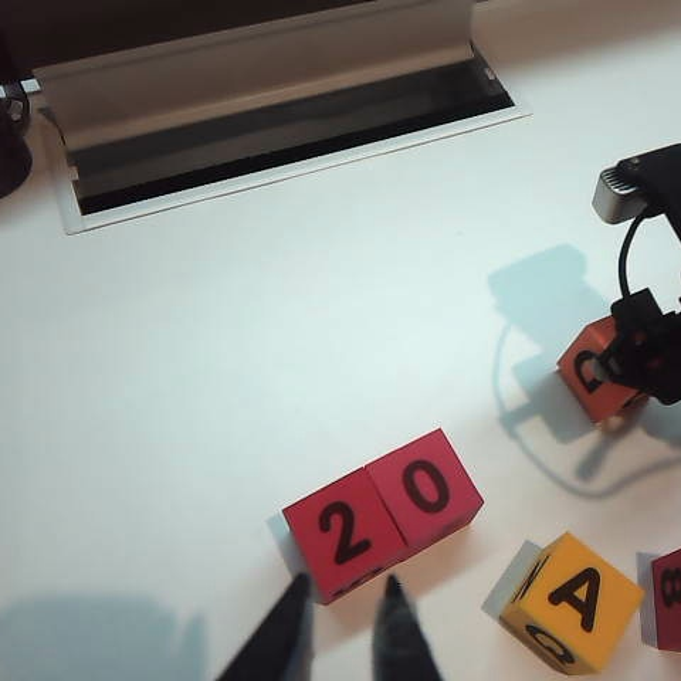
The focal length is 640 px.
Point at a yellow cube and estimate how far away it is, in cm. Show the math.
Location: (572, 609)
Opposite edges: (538, 653), (608, 563)
Size in the image = √((608 − 538)² + (653 − 563)²) = 114 px
Real size ≈ 6.6 cm
Depth = focal length × real size ÷ size in the image = 640 × 6.6 ÷ 114 = 37.1 cm
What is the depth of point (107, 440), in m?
0.41
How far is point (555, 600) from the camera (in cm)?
33.9
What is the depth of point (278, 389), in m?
0.44
